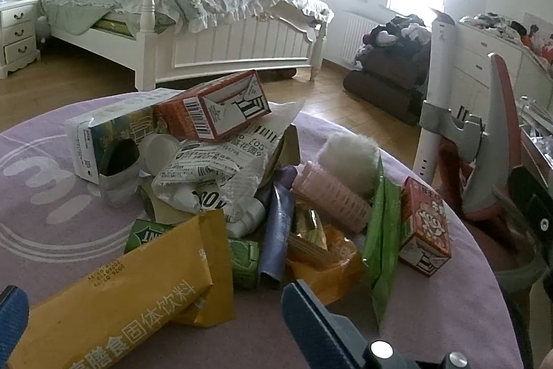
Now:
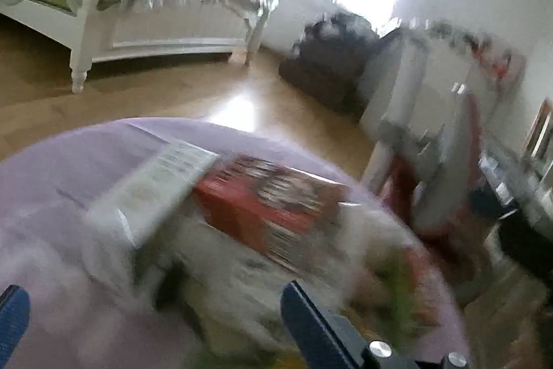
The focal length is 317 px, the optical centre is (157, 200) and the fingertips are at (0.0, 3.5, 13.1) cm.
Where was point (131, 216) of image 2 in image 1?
[98, 119]
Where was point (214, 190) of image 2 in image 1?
[169, 105]
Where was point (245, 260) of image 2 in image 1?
[184, 146]
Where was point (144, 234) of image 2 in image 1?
[103, 125]
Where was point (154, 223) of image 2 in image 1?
[113, 121]
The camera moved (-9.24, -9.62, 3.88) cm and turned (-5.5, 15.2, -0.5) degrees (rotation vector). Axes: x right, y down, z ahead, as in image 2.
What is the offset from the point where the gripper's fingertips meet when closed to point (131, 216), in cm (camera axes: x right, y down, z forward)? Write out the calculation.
Match in image 1: (98, 119)
Lens distortion: small
Without the rotation = (98, 119) rotated by (5.5, -15.2, 0.5) degrees = (1, 75)
Parallax in y = 75 - 216 = -141 px
Pixels from centre = 75 - 200 = -125 px
Depth = (focal length * move down - pixels from centre * move ahead) / parallax = (317 * (-9.62) - (-125) * 3.88) / (-141) = (-3049.54 - (-485)) / (-141) = -2564.54 / (-141) = 18.2 cm
Right of the camera = (x - centre x) * depth / focal length = (131 - 157) * 18.2 / 317 = -1.5 cm
Down from the camera = (y - centre y) * depth / focal length = (216 - 200) * 18.2 / 317 = 0.9 cm
From the fingertips = (right, down, depth) - fingertips = (-1.5, 0.9, 18.2) - (0.0, 3.5, 13.1) = (-1.5, -2.6, 5.1) cm
Between the fingers? no
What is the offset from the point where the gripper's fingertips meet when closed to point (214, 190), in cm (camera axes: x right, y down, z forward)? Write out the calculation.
Match in image 1: (169, 105)
Lens distortion: small
Without the rotation = (169, 105) rotated by (5.5, -15.2, 0.5) degrees = (84, 67)
Parallax in x = 84 - 214 = -130 px
Pixels from centre = 84 - 157 = -73 px
Depth = (focal length * move right - pixels from centre * move ahead) / parallax = (317 * (-9.24) - (-73) * 3.88) / (-130) = (-2929.08 - (-283.24)) / (-130) = -2645.84 / (-130) = 20.4 cm
Right of the camera = (x - centre x) * depth / focal length = (214 - 157) * 20.4 / 317 = 3.7 cm
Down from the camera = (y - centre y) * depth / focal length = (190 - 200) * 20.4 / 317 = -0.6 cm
From the fingertips = (right, down, depth) - fingertips = (3.7, -0.6, 20.4) - (0.0, 3.5, 13.1) = (3.7, -4.1, 7.3) cm
Between the fingers? no
